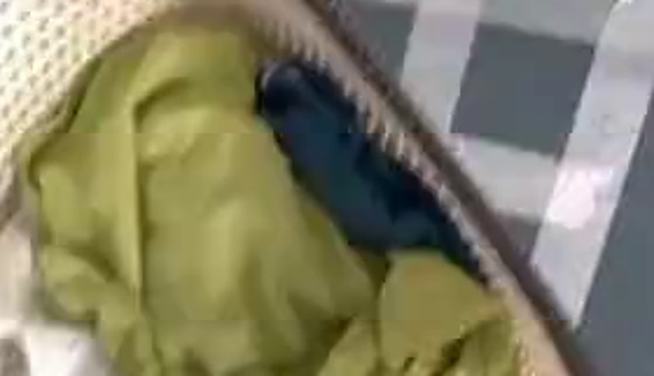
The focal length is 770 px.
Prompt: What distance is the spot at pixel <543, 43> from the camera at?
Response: 61.7 centimetres.

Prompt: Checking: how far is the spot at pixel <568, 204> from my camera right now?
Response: 61.2 centimetres.

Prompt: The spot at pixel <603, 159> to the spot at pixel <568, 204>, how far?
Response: 4.4 centimetres.

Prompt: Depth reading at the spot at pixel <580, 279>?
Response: 61.2 centimetres.

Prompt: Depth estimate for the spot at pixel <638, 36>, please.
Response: 60.2 centimetres.

